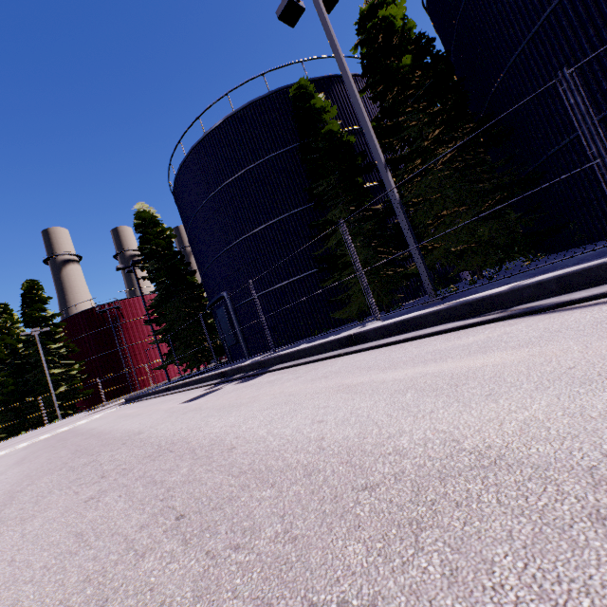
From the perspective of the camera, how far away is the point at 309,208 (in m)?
14.9

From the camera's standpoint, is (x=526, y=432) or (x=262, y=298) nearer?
(x=526, y=432)

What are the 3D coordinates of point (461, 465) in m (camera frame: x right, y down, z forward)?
(0.55, 0.57, 1.07)

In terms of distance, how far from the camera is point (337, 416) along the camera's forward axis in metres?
2.05

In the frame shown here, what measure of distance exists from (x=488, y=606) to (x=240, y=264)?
16.4 metres

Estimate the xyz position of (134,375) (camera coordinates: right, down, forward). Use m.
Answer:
(-21.70, 9.18, 38.91)

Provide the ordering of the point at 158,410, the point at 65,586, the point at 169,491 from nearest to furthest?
the point at 65,586 → the point at 169,491 → the point at 158,410

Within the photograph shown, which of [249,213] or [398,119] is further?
[249,213]

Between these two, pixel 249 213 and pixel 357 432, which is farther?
pixel 249 213

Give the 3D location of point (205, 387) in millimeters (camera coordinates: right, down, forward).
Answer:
(-2797, 2392, 8648)

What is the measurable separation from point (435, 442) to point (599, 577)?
699 mm

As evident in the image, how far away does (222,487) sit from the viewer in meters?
1.58

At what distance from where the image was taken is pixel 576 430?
1033 millimetres

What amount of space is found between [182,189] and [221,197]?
412cm

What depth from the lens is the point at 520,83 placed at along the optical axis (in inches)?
367

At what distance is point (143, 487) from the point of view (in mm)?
2020

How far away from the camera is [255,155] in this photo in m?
15.4

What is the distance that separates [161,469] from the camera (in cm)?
230

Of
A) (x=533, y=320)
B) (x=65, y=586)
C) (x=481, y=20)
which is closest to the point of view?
(x=65, y=586)

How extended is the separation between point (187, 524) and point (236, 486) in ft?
0.90

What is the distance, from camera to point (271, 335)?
1577 cm

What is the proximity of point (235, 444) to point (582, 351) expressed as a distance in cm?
226

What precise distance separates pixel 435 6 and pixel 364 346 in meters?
15.7
